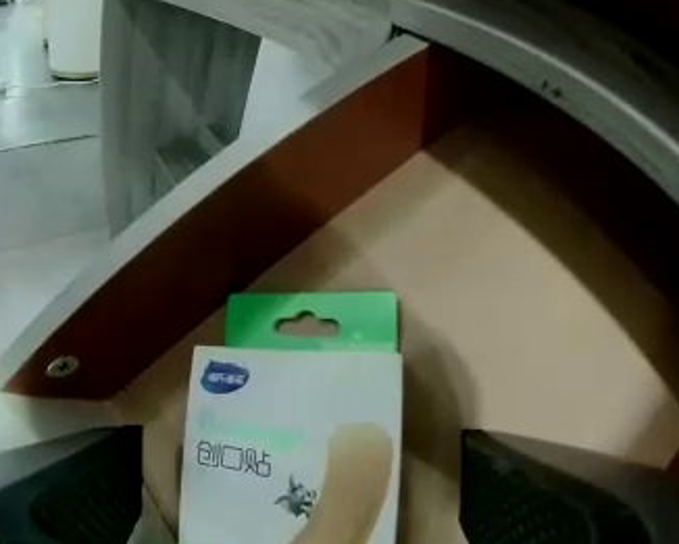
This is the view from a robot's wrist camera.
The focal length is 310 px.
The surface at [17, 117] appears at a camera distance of 0.535 m.
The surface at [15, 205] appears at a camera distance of 0.531 m.
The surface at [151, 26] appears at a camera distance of 0.446 m.
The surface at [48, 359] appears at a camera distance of 0.081 m.
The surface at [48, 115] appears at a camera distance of 0.591 m.
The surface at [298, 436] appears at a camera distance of 0.098 m.
